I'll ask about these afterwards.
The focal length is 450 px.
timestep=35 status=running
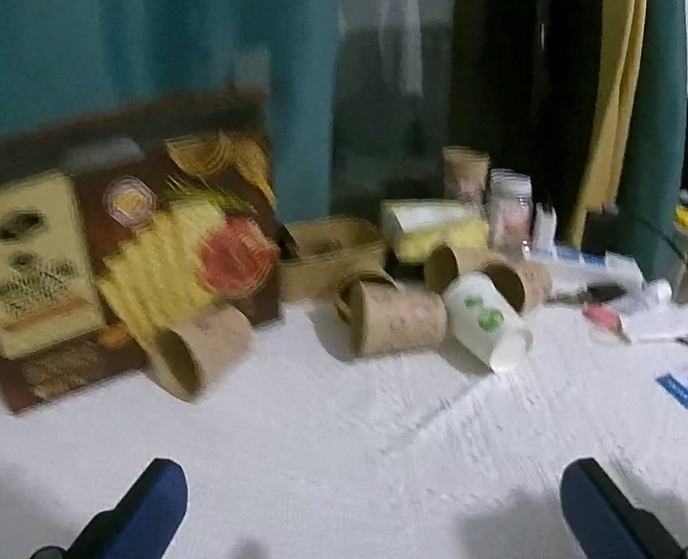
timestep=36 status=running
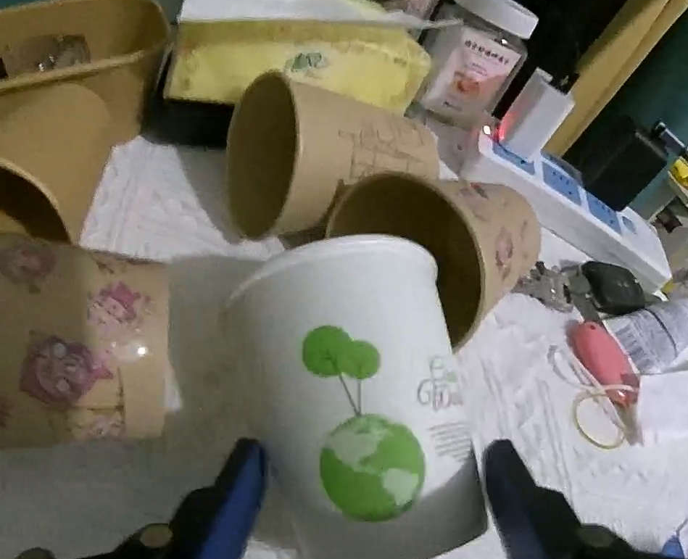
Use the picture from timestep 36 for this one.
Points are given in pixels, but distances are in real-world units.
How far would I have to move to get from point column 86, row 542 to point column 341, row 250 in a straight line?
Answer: 11.9 centimeters
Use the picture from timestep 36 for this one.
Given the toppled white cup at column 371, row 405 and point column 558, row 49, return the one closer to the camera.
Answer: the toppled white cup at column 371, row 405
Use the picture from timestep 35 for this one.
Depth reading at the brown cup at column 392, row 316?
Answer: 41.3 centimeters
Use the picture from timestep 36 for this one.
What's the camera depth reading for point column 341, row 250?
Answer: 10.6 centimeters
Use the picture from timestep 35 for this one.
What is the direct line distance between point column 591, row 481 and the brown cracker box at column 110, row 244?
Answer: 39.9 centimeters
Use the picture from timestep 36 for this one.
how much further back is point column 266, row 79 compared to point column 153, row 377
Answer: 7.2 centimeters
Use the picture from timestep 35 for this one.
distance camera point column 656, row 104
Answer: 83.0 centimeters
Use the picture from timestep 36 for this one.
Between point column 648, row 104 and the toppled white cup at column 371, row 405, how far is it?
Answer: 83.2 centimeters
